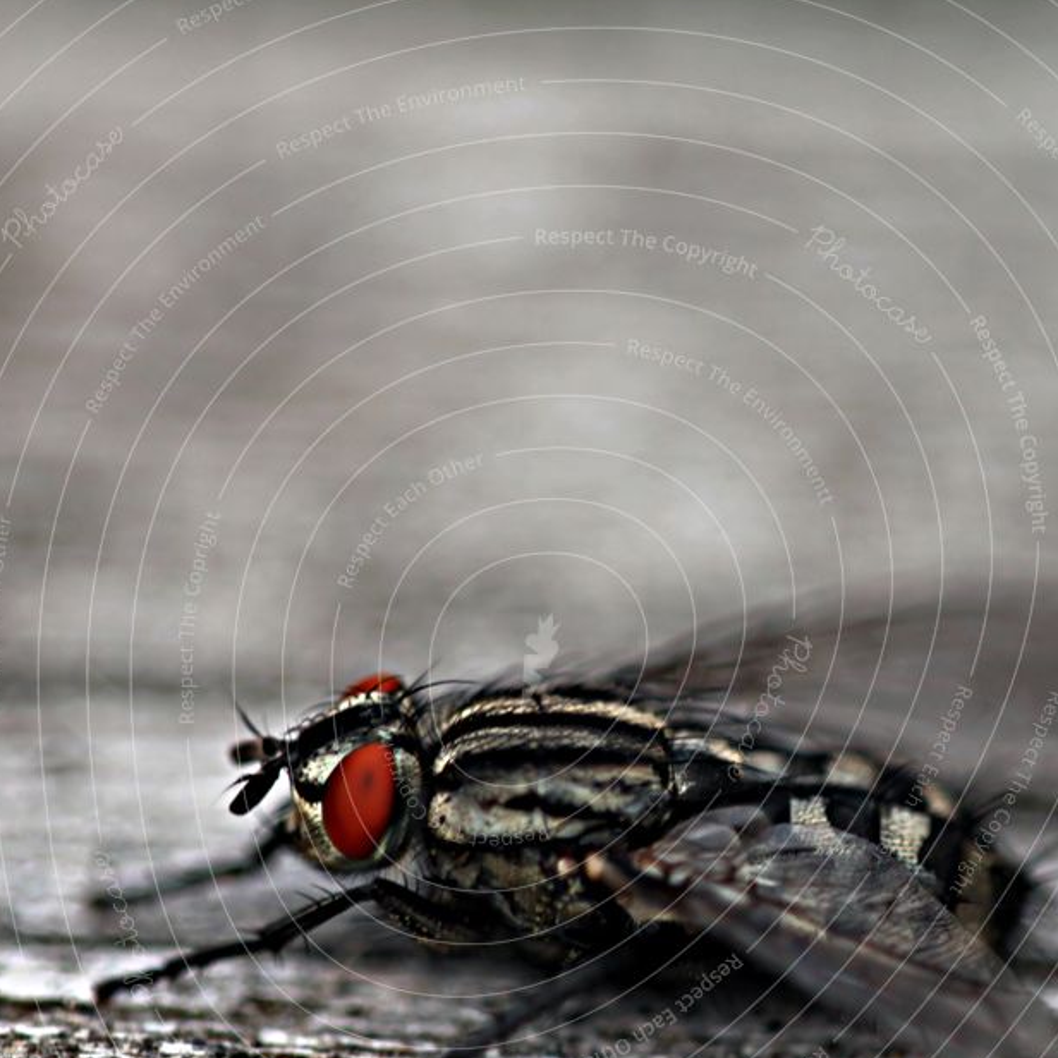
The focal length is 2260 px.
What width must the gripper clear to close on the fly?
about 4 mm
